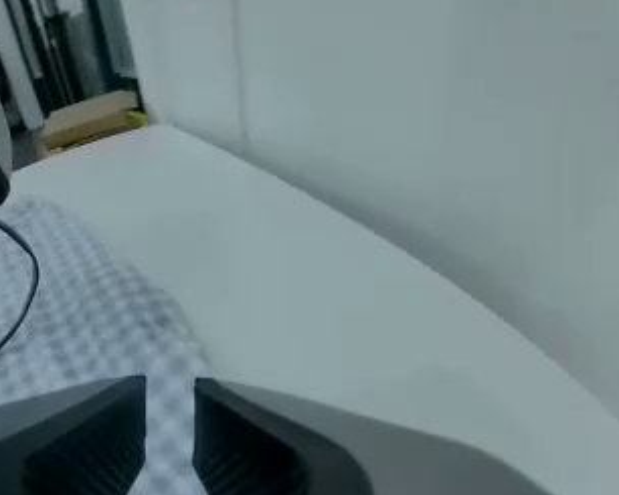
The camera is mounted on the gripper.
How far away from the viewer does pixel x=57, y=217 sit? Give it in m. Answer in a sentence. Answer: The distance between the lens and pixel x=57, y=217 is 0.363 m.
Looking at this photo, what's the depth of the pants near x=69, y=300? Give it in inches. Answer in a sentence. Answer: Measured from the camera, the pants near x=69, y=300 is 9.9 in away.
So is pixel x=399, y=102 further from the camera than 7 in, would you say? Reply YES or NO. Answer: YES.
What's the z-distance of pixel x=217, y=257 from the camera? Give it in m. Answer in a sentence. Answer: Looking through the camera, pixel x=217, y=257 is about 0.349 m away.
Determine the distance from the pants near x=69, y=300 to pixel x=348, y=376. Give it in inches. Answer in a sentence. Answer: The vector from the pants near x=69, y=300 to pixel x=348, y=376 has a length of 11.3 in.
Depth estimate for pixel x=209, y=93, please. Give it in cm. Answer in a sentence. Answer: From the viewpoint of this photo, pixel x=209, y=93 is 61.1 cm away.
